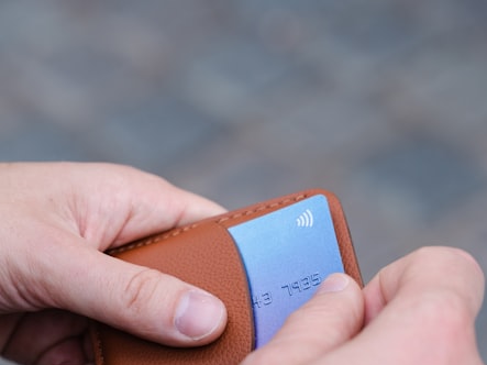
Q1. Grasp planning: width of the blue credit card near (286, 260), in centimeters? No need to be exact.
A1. 6cm.

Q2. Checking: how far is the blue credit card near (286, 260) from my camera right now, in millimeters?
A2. 591mm.

